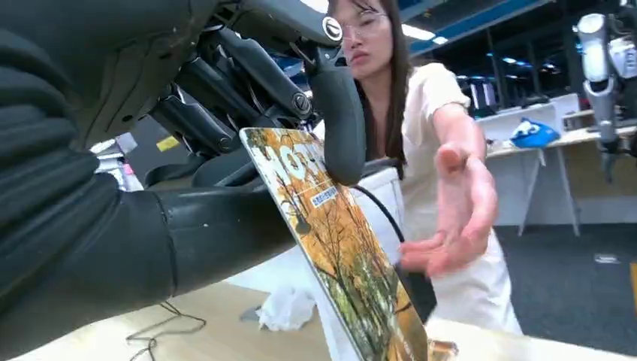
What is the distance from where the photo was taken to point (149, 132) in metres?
0.508

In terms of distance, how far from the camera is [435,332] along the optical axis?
499 mm
